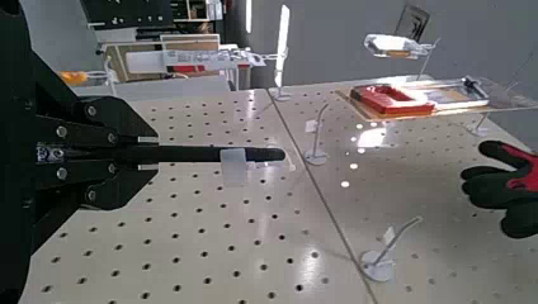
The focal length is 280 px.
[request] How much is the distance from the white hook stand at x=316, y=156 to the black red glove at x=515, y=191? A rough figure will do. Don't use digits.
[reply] twenty-three centimetres
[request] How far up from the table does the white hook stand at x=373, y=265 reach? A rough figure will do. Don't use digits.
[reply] nine centimetres
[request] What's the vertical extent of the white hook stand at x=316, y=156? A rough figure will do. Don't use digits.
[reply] seven centimetres
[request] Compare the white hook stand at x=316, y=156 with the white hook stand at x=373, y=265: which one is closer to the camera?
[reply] the white hook stand at x=373, y=265
